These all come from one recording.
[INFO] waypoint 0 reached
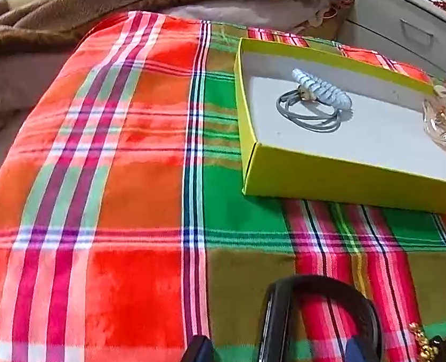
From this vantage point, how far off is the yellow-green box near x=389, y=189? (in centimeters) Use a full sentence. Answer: The yellow-green box near x=389, y=189 lies at roughly 16.7 centimetres from the camera.
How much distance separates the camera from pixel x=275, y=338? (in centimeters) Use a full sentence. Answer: The distance between the lens and pixel x=275, y=338 is 10.6 centimetres.
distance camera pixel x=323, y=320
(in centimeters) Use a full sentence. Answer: Looking through the camera, pixel x=323, y=320 is about 12.9 centimetres away.
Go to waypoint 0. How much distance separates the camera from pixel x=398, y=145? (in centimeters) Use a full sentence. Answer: Pixel x=398, y=145 lies at roughly 23.2 centimetres from the camera.
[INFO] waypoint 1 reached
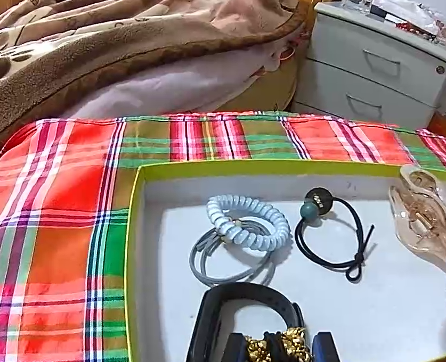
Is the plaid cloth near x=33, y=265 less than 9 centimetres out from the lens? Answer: No
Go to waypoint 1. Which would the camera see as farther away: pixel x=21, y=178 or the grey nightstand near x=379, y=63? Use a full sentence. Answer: Depth comparison of pixel x=21, y=178 and the grey nightstand near x=379, y=63: the farther is the grey nightstand near x=379, y=63.
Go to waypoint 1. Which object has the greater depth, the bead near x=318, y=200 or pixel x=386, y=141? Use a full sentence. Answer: When the bead near x=318, y=200 and pixel x=386, y=141 are compared by camera distance, the farther is pixel x=386, y=141.
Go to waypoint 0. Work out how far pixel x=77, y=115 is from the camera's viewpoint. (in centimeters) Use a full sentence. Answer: By my estimate, pixel x=77, y=115 is 20.5 centimetres from the camera.
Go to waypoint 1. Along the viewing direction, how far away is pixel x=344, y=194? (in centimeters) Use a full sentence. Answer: Pixel x=344, y=194 sits 24.1 centimetres from the camera.
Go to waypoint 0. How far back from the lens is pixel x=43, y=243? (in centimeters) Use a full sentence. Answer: Along the camera's viewing axis, pixel x=43, y=243 is 13.6 centimetres out.
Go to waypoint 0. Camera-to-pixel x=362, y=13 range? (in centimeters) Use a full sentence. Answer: The depth of pixel x=362, y=13 is 80.4 centimetres.
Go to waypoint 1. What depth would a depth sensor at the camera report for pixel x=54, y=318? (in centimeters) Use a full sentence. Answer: Seen from the camera, pixel x=54, y=318 lies at a depth of 15.2 centimetres.
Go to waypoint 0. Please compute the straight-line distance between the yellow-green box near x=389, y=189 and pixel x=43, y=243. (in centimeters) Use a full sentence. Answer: Going straight from the yellow-green box near x=389, y=189 to pixel x=43, y=243 covers 18.2 centimetres.
